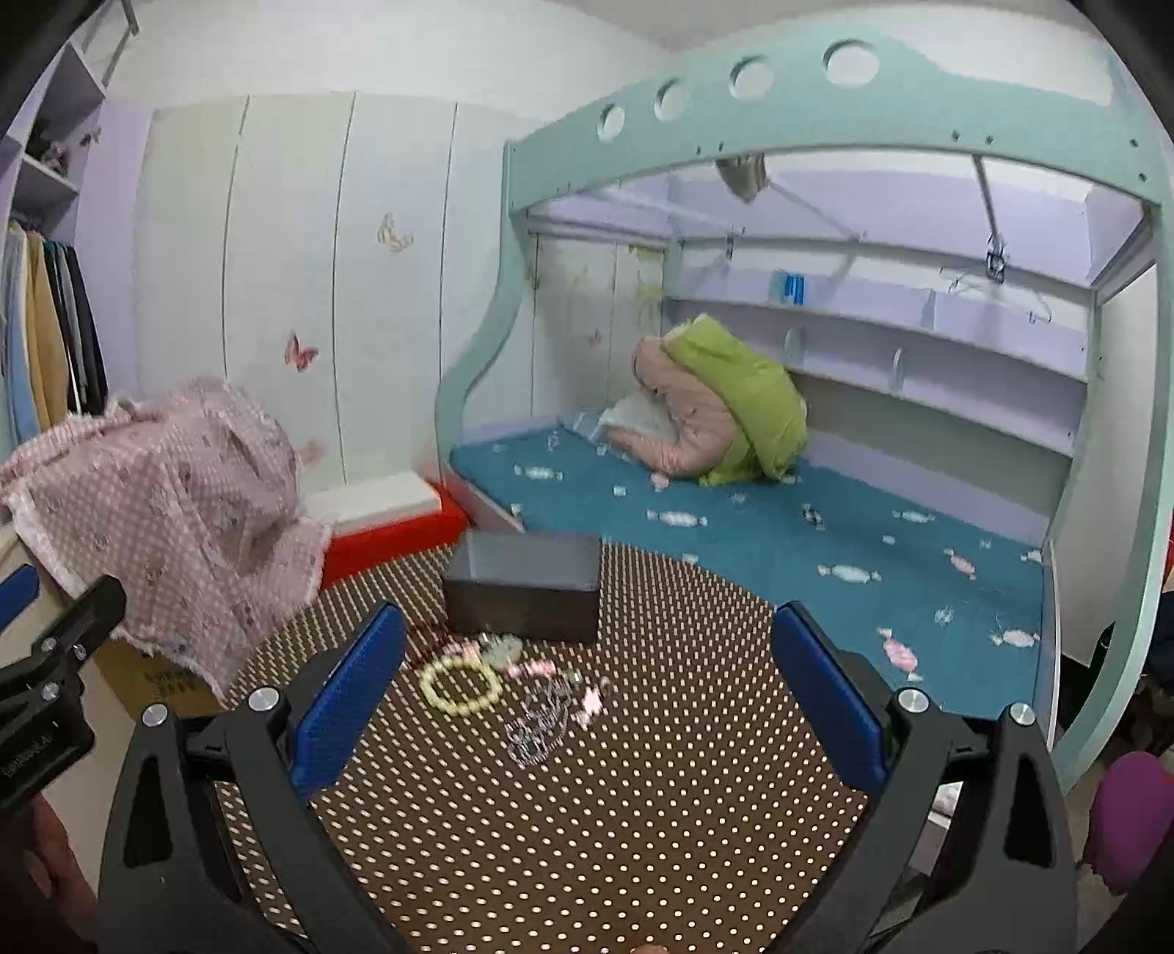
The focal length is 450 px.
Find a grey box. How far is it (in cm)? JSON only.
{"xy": [523, 584], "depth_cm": 37.9}
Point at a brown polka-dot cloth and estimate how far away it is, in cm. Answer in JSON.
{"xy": [682, 823], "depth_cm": 23.0}
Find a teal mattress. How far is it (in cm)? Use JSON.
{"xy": [935, 597], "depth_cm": 83.7}
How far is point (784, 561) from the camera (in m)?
1.047
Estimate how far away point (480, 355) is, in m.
1.645
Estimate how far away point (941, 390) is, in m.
1.182
